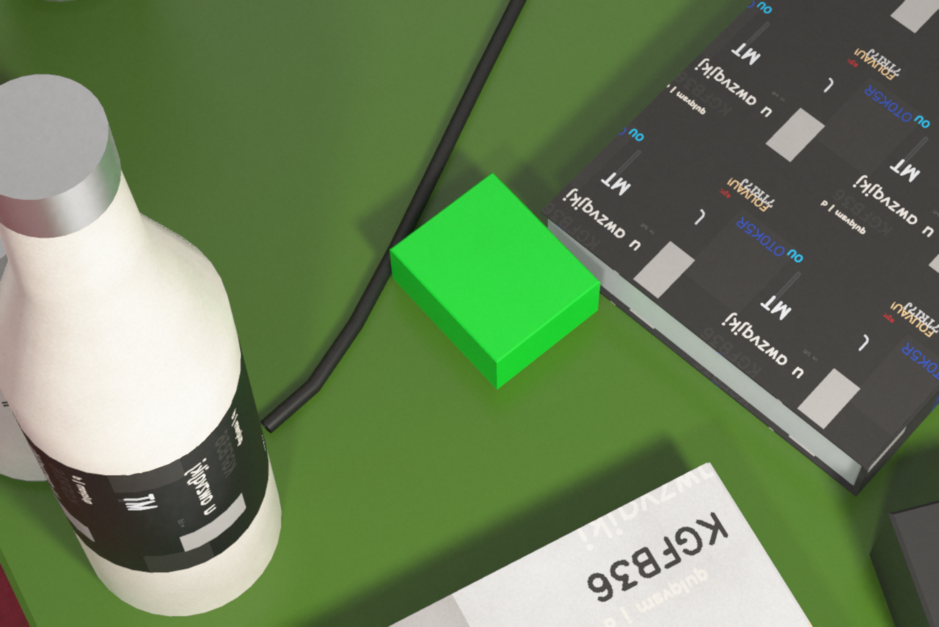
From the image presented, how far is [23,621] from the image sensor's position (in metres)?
1.613

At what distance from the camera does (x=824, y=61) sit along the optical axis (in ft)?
2.298

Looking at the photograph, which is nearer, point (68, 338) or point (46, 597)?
point (68, 338)

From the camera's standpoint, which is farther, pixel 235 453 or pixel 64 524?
pixel 64 524

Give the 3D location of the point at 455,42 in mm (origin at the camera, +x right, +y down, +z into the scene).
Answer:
(-5, -91, 732)

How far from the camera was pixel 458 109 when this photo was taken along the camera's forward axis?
28.17 inches

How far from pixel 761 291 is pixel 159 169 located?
200 millimetres

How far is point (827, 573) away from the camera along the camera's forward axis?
2.134 feet

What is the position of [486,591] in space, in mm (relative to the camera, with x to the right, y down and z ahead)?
(5, 79, 624)

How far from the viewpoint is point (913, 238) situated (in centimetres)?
67.3

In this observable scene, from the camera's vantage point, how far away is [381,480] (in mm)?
665

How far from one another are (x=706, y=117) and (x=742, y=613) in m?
0.164

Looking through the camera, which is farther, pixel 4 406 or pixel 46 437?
pixel 4 406

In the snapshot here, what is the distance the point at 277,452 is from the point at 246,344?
0.125ft

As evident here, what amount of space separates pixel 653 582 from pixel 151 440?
0.550ft

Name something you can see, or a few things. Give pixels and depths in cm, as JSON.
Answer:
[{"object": "block", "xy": [494, 280], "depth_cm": 67.0}]

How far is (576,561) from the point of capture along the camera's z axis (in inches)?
24.70

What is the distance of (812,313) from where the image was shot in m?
0.662
